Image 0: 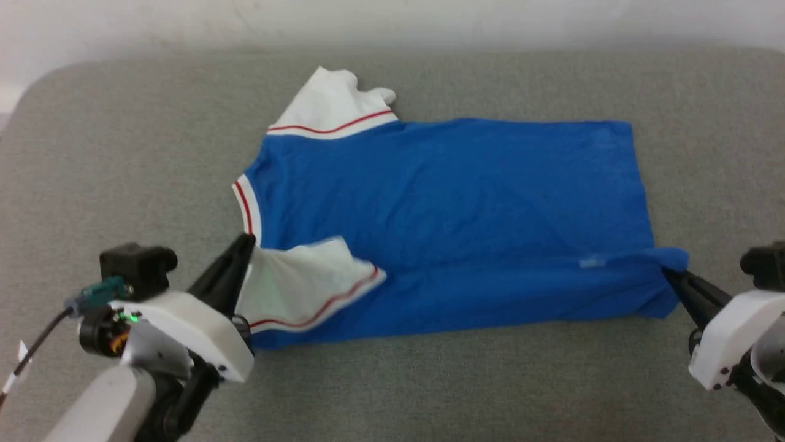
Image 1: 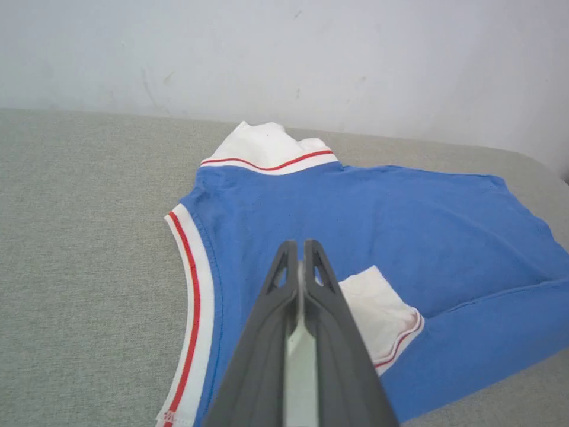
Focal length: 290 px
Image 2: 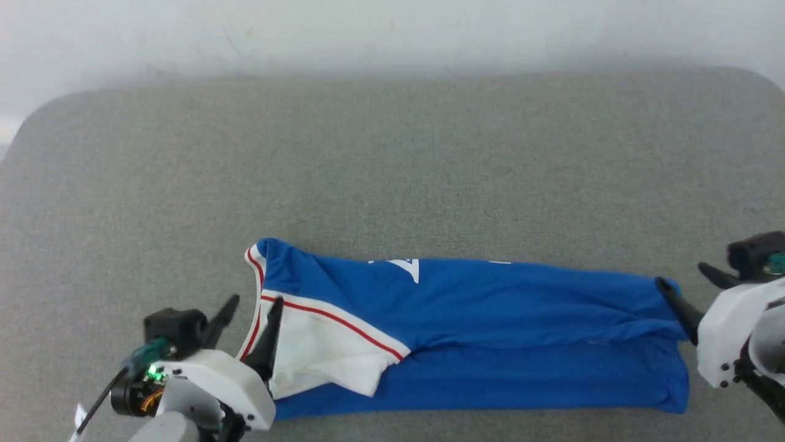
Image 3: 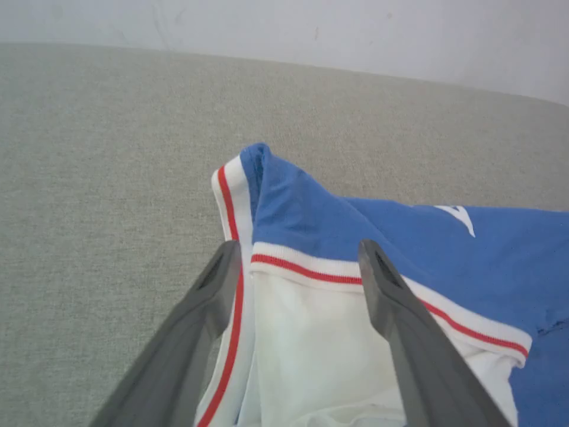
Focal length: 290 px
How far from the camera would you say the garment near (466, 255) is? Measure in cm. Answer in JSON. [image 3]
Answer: {"estimate_cm": 20.5}
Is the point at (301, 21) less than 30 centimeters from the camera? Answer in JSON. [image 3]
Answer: {"estimate": false}
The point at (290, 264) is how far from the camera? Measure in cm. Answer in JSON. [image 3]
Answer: {"estimate_cm": 16.2}
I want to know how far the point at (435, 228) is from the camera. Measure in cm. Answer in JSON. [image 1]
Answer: {"estimate_cm": 33.4}
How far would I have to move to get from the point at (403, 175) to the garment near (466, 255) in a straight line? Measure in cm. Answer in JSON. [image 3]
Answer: {"estimate_cm": 9.0}
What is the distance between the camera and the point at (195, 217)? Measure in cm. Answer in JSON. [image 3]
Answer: {"estimate_cm": 20.5}
